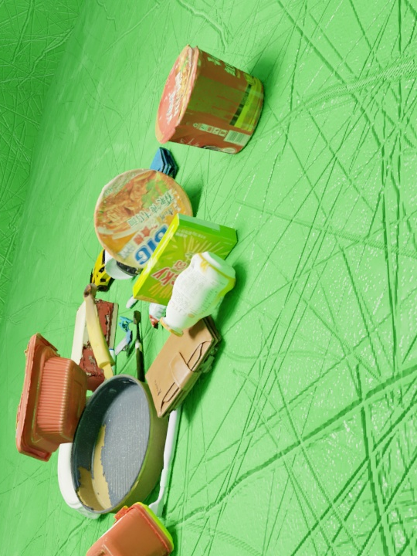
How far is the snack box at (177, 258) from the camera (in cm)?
95.3
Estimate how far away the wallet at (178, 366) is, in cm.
92.6
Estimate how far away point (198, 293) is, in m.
0.852
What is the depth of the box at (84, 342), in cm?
134.7
